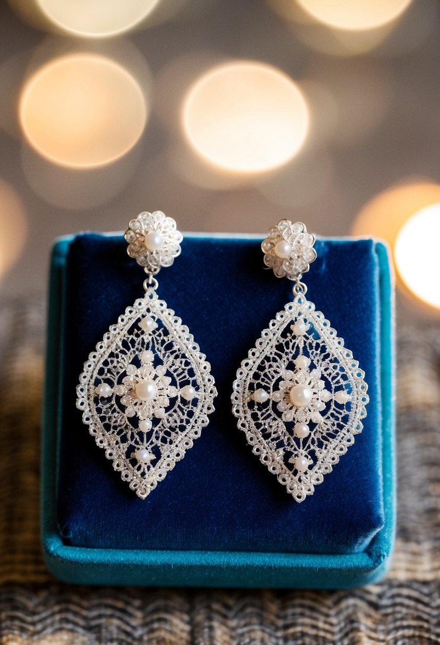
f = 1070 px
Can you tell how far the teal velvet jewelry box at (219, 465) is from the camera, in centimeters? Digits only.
24.1

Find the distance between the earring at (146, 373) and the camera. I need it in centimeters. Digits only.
23.8

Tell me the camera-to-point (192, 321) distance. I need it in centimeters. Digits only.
24.5

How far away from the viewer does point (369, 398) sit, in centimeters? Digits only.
24.3

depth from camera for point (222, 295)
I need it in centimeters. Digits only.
24.6

